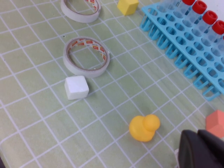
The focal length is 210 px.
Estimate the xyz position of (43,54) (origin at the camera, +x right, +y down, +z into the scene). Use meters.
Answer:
(-0.129, -0.063, 0.416)

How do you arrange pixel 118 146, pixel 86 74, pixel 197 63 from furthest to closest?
1. pixel 197 63
2. pixel 86 74
3. pixel 118 146

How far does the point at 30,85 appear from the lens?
37.4cm

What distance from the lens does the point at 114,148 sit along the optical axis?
0.36 m

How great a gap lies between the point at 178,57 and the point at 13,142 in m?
0.39

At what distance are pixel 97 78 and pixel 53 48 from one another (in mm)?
109

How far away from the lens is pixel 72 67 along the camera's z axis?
15.76 inches

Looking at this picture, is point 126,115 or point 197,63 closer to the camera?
point 126,115

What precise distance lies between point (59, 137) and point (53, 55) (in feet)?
0.55

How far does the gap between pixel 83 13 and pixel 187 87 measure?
29.9 cm

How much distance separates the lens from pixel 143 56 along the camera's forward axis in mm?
499

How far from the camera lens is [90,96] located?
1.306 ft

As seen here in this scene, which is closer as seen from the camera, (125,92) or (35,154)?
(35,154)

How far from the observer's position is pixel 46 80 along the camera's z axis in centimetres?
38.8

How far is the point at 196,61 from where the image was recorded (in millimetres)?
468

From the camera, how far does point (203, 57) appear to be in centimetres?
48.2

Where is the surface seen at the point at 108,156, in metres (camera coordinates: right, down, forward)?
(-0.001, 0.115, 0.348)
